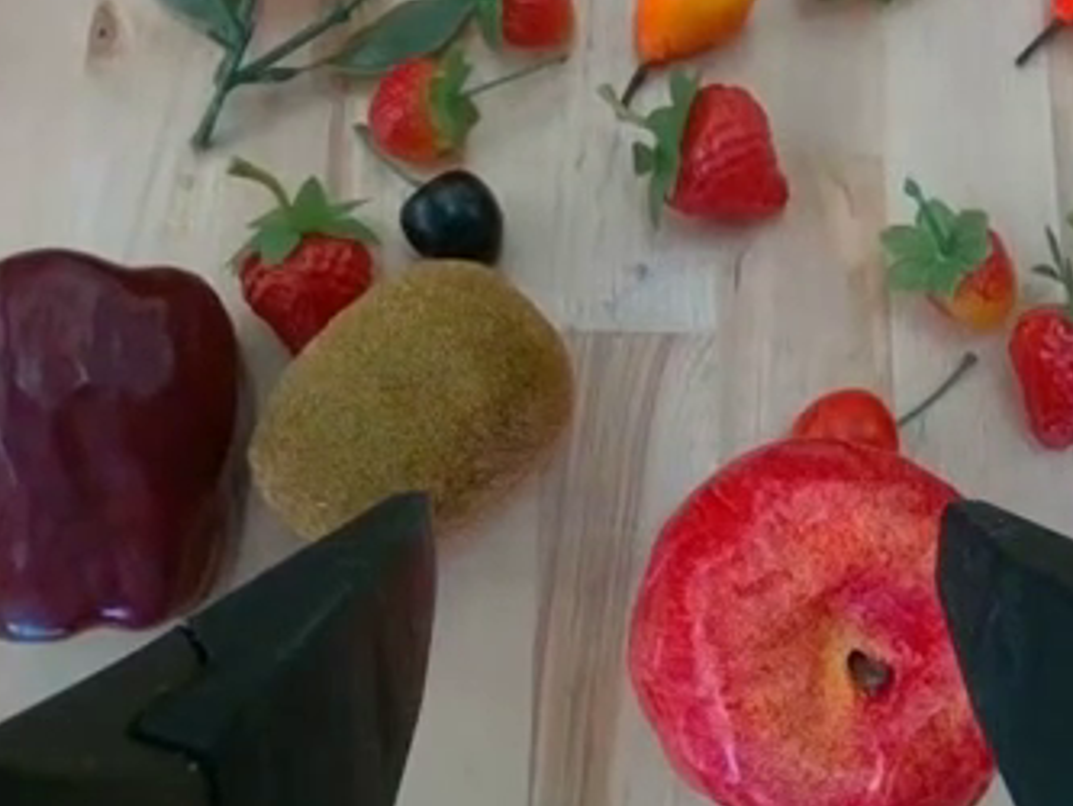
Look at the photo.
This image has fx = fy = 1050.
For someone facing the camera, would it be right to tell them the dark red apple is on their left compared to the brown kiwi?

no

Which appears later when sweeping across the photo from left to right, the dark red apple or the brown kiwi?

the brown kiwi

